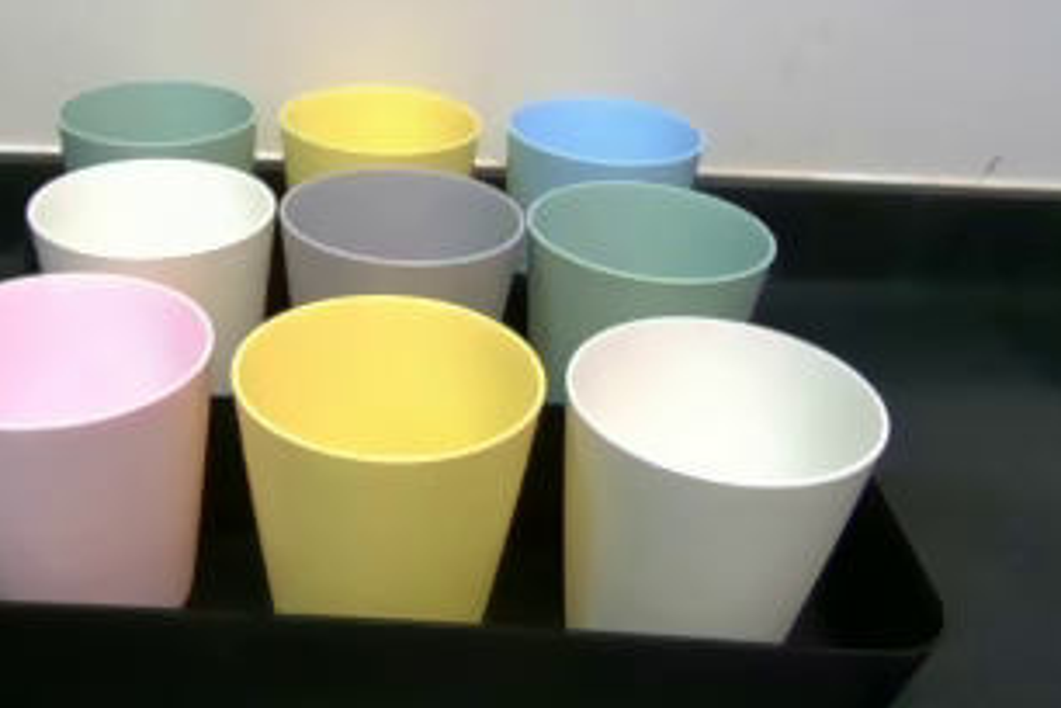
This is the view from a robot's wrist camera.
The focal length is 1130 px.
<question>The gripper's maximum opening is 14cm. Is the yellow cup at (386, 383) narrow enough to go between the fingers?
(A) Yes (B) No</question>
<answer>A</answer>
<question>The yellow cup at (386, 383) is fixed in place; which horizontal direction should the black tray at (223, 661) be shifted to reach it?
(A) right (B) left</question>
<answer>A</answer>
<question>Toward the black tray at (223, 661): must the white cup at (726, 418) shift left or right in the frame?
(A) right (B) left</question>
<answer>B</answer>
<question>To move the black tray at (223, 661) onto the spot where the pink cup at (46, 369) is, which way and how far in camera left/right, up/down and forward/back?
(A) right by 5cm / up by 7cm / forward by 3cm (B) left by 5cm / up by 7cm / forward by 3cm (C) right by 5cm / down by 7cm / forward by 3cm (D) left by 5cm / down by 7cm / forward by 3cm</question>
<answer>B</answer>
